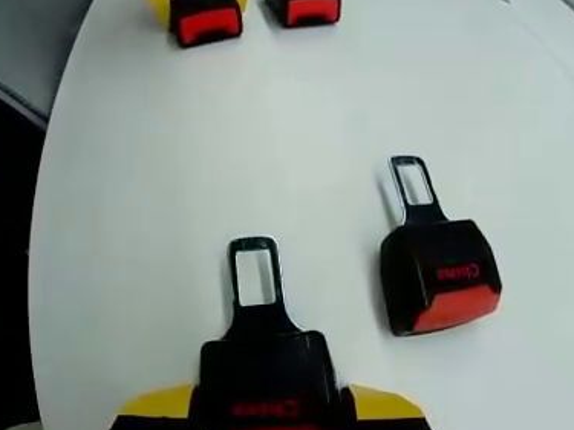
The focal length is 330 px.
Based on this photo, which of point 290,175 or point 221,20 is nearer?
point 290,175

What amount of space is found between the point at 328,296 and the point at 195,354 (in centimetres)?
6.3

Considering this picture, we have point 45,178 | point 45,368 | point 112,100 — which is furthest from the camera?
point 112,100

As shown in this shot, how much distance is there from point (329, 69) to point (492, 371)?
8.48 inches

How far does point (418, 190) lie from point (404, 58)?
0.14 meters

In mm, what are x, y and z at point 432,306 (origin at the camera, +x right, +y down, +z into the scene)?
(61, 36, 120)

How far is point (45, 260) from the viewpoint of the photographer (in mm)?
135

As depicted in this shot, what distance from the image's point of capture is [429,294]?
0.12 meters

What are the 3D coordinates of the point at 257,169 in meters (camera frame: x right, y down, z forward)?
(-0.015, -0.024, 0.170)

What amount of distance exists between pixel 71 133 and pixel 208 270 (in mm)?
140

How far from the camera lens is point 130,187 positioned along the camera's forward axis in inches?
6.29

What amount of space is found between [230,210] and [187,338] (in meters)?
0.07

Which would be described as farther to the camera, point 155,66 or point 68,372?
point 155,66

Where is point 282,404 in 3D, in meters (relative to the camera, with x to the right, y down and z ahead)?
(0.000, 0.065, 0.098)

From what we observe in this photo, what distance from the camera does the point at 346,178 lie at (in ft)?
0.56

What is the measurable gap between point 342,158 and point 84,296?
0.499ft

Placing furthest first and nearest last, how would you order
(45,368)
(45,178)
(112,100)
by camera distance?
(112,100)
(45,178)
(45,368)

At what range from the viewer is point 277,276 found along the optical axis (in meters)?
0.14

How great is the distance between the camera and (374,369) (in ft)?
0.41

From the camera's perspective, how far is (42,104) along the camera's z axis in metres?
0.19

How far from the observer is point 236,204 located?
0.520ft

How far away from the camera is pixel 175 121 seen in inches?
7.23

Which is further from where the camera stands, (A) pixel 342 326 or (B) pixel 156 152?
(B) pixel 156 152
